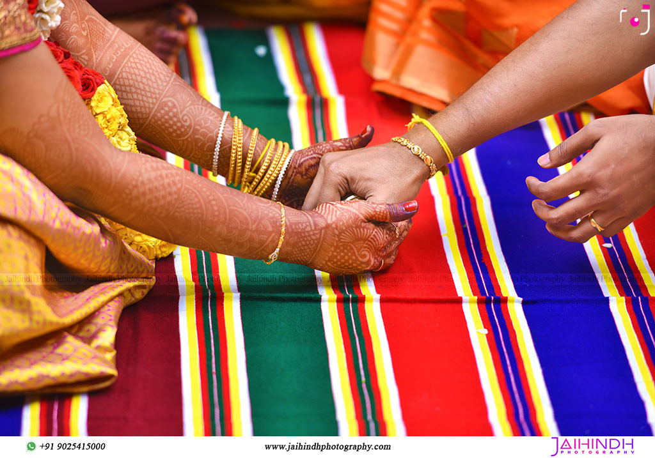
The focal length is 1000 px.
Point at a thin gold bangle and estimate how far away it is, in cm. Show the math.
Position in the image: (239, 154)
Endpoints: (236, 185), (241, 120)
Apparent size = √((241 - 236)² + (185 - 120)²) = 65 px
Real size ≈ 6.6 cm
Depth = focal length · real size / apparent size = 1000 · 6.6 / 65 = 101.5 cm
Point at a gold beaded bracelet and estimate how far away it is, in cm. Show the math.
Position in the image: (281, 237)
Endpoints: (272, 263), (283, 206)
Apparent size = √((283 - 272)² + (263 - 206)²) = 58 px
Real size ≈ 5.4 cm
Depth = focal length · real size / apparent size = 1000 · 5.4 / 58 = 93.1 cm
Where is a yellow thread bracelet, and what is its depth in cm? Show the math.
Position in the image: (434, 133)
Endpoints: (412, 114), (454, 156)
Apparent size = √((454 - 412)² + (156 - 114)²) = 59 px
Real size ≈ 5.9 cm
Depth = focal length · real size / apparent size = 1000 · 5.9 / 59 = 100.0 cm
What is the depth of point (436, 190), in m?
1.120
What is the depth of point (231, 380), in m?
0.896
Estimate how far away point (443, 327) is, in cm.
94.7
